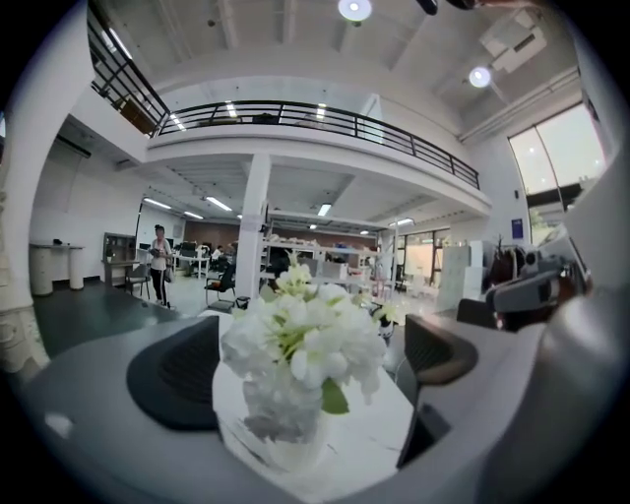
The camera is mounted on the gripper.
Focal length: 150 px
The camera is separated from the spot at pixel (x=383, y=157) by 2.01 m.
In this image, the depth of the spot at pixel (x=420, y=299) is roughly 4.38 m.
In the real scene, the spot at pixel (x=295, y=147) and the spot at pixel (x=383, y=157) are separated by 1.35 m, point to point.
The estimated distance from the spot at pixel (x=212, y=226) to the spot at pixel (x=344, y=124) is 5.87 m.
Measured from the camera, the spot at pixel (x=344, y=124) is 2.27 m away.
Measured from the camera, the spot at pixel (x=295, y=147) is 1.84 m away.
